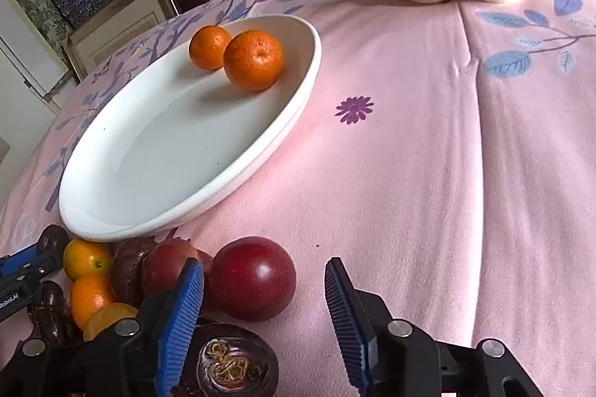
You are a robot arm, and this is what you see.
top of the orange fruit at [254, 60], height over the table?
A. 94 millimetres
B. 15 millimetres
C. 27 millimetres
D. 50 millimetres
D.
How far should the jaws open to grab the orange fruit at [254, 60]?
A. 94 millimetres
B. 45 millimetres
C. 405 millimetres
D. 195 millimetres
B.
